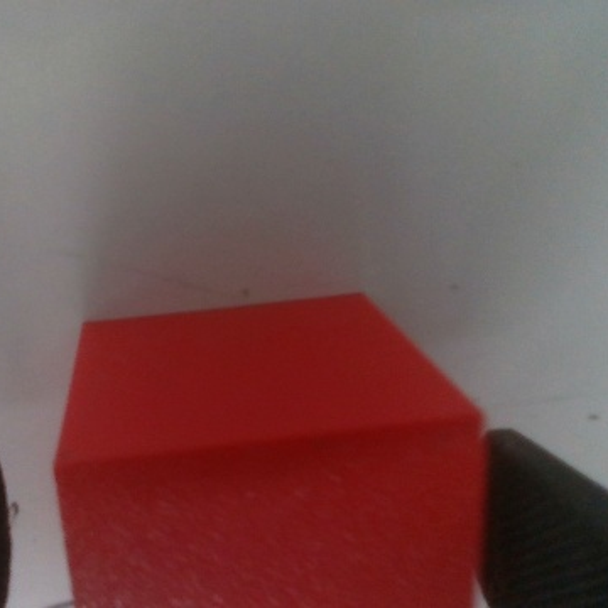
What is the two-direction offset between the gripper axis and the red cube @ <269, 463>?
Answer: Right by 0.0 cm / up by 2.1 cm
